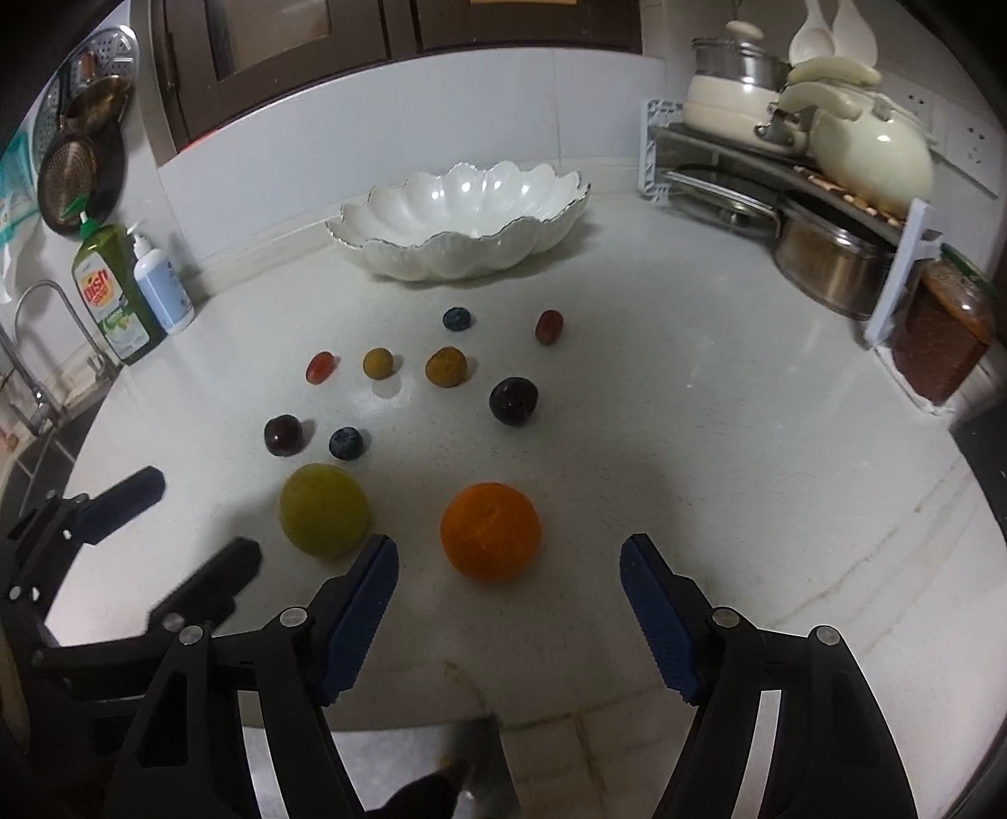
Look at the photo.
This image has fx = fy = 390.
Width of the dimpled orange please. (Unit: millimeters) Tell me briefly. That'd be about 44mm.
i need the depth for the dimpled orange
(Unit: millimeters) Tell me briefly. Roughly 157mm.
